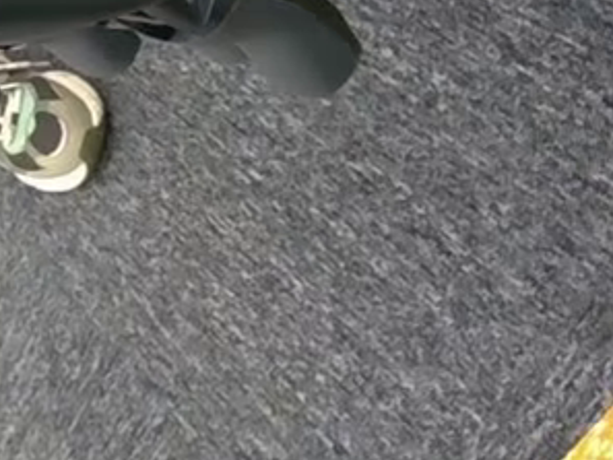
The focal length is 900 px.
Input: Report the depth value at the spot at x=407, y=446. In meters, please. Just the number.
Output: 0.659
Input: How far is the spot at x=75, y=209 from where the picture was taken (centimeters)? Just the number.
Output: 85.3
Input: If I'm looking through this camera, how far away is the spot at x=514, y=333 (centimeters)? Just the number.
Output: 64.0
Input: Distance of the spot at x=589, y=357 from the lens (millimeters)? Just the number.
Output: 616
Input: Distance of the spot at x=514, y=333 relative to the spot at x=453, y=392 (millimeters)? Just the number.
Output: 57
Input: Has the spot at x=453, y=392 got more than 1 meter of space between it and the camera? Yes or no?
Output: no
